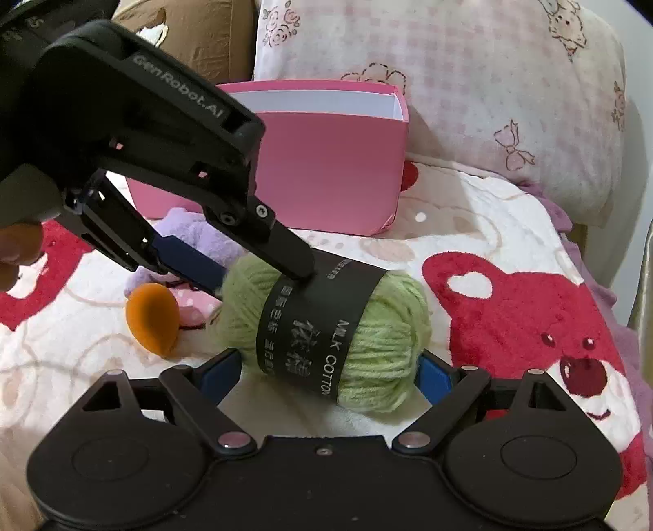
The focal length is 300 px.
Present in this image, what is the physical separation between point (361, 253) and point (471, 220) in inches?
5.16

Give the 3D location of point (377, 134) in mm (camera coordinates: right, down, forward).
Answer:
(39, -112, 198)

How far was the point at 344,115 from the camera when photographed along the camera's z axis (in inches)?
7.57

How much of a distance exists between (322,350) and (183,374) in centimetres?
5.4

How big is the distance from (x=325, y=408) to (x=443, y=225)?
0.210m

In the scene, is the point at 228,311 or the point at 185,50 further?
the point at 185,50

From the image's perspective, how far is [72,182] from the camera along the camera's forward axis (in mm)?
92

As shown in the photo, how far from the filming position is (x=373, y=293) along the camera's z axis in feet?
0.403

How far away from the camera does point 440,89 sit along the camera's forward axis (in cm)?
31.9

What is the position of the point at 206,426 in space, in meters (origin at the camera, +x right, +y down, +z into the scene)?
(-0.027, 0.031, 0.062)

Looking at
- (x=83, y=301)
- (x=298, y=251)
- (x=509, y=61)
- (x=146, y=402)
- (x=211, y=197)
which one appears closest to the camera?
(x=146, y=402)

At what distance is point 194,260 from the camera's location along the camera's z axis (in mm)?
158

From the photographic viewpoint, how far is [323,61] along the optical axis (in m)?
0.331

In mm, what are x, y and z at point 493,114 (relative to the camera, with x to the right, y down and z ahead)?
(229, -238, 314)

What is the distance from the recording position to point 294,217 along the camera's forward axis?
0.267 m

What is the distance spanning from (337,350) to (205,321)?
118mm

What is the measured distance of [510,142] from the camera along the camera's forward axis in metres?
0.326

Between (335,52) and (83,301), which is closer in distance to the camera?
(83,301)

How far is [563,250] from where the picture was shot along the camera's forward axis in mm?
248

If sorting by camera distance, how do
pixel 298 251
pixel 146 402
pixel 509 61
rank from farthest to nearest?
pixel 509 61 > pixel 298 251 > pixel 146 402

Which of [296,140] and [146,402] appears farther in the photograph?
[296,140]

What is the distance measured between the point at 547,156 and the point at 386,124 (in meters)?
0.310

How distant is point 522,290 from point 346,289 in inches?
7.07
